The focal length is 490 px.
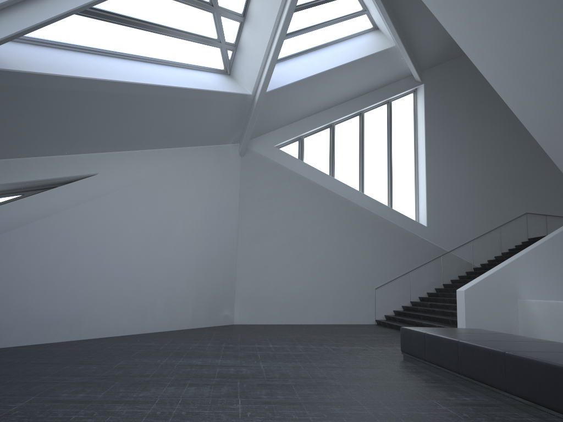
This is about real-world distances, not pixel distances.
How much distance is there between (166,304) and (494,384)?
357 inches

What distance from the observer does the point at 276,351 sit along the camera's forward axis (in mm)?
9323

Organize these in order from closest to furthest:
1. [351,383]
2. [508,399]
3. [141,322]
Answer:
[508,399]
[351,383]
[141,322]

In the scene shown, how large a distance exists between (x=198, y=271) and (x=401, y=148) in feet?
33.2

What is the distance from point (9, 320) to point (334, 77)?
12.2 meters

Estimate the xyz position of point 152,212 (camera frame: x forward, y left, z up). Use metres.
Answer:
(12.48, 3.30, -0.05)

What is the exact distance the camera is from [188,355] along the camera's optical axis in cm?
849

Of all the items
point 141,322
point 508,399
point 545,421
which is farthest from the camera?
point 141,322

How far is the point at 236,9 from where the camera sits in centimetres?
1319

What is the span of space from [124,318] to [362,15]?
40.6 ft

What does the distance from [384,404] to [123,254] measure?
7.99 meters

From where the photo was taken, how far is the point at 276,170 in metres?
17.0

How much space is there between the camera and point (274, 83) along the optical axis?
15.5 m

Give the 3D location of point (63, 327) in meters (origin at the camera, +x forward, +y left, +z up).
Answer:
(9.94, 4.44, -2.38)

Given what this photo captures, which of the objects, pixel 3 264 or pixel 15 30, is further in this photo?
pixel 3 264

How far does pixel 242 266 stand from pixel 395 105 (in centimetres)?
939

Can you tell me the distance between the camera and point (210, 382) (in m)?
6.13

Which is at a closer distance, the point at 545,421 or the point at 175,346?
the point at 545,421

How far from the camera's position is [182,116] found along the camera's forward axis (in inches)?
503

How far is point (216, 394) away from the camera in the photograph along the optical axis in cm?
549

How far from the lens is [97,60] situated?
10.3 m

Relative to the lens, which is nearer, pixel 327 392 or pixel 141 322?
pixel 327 392

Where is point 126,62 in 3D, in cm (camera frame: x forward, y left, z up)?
(1114, 353, 338)
